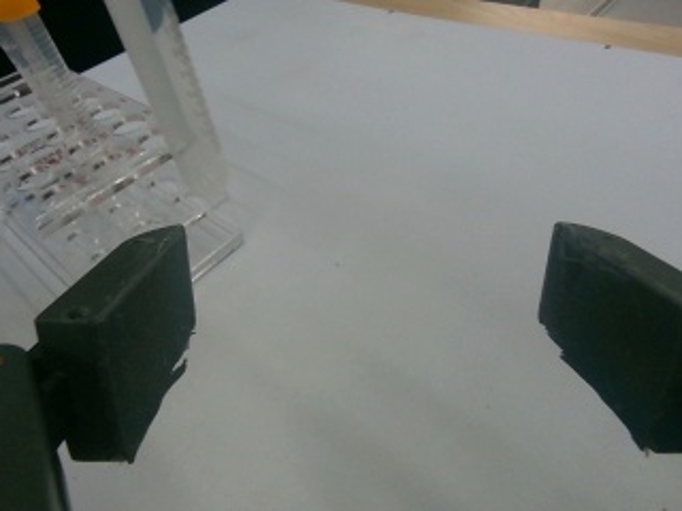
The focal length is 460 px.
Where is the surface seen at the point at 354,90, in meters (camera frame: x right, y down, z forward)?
(0.011, -0.126, 0.353)

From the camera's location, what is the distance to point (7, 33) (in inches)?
8.75

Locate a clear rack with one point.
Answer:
(86,160)

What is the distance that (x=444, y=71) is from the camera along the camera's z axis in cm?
35.6

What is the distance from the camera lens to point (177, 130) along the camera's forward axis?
0.654 ft

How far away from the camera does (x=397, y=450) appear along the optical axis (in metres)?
0.170

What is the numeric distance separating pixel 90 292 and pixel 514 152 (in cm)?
26.1

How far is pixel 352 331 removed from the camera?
0.680 ft

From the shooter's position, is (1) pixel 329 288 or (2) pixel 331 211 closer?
(1) pixel 329 288

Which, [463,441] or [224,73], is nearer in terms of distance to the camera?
[463,441]

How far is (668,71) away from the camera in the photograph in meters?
0.318

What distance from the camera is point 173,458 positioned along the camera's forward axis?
0.581ft

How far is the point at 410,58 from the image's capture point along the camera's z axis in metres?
0.378

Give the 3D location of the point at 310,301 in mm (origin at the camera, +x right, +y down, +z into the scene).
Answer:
(-15, 22, 221)

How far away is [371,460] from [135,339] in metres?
0.120

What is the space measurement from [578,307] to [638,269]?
14mm

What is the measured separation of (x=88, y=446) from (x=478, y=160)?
0.256 m

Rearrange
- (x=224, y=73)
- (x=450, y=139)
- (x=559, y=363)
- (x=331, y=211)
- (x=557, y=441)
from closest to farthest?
(x=557, y=441) < (x=559, y=363) < (x=331, y=211) < (x=450, y=139) < (x=224, y=73)
